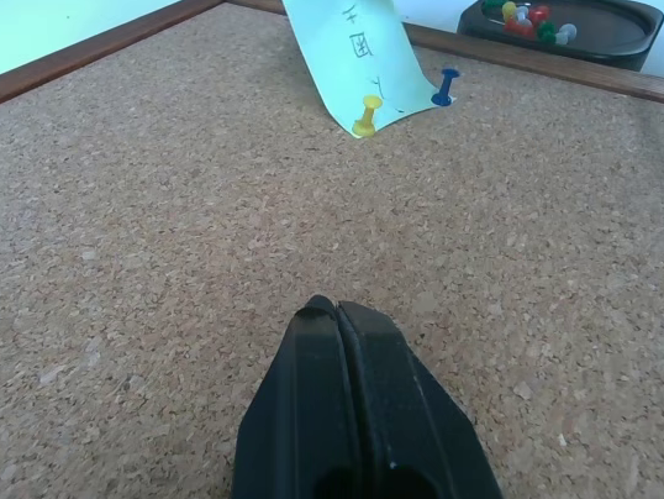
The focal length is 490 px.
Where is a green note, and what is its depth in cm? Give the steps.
Location: (351, 36)
Edge pixels: (306, 62), (400, 21)
Apparent size = √((400 − 306)² + (62 − 21)²) = 103 px
Actual size ≈ 4.1 cm
Distance from the camera = focal length × actual size ÷ apparent size = 490 × 4.1 ÷ 103 = 19.5 cm
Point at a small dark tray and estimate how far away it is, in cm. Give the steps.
Location: (617, 30)
Edge pixels: (473, 4), (654, 40)
Apparent size = √((654 − 473)² + (40 − 4)²) = 185 px
Actual size ≈ 8.9 cm
Distance from the camera = focal length × actual size ÷ apparent size = 490 × 8.9 ÷ 185 = 23.6 cm
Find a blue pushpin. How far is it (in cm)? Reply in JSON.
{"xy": [441, 98], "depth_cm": 18.5}
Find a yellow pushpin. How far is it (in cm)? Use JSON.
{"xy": [362, 129], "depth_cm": 17.0}
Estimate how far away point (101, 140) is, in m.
0.17
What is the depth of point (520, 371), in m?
0.10
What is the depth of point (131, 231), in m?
0.13
